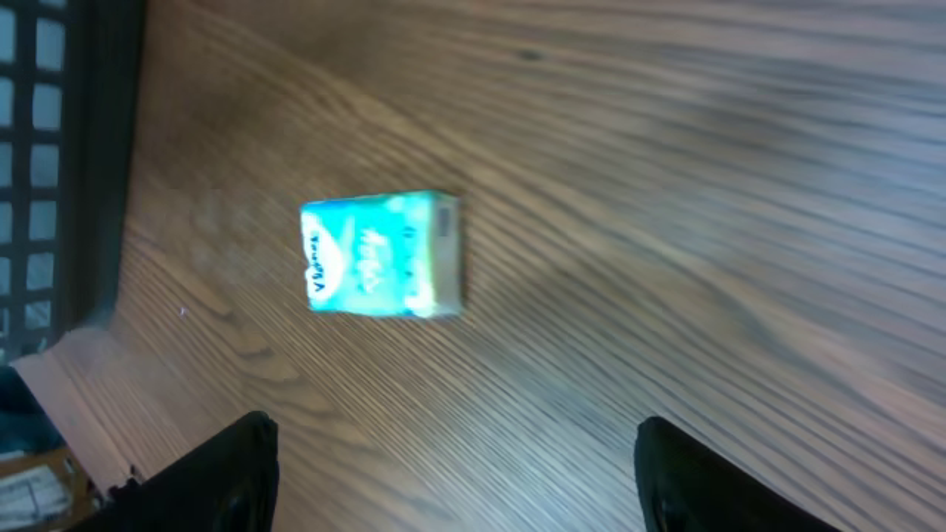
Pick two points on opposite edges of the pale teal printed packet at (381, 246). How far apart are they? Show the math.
Real span ≈ 5.1 cm
Edge pixels: (379, 195), (384, 315)
Span in pixels = sqrt((384 - 379)^2 + (315 - 195)^2) = 120 px
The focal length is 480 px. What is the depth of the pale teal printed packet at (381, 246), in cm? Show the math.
Distance from the camera = focal length * real span / span in pixels = 480 * 5.1 / 120 = 20.4 cm
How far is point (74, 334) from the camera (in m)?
0.425
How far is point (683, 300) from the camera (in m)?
0.173
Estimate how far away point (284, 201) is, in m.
0.270
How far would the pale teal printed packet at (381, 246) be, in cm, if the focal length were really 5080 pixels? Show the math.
Distance from the camera = focal length * real span / span in pixels = 5080 * 5.1 / 120 = 215.9 cm
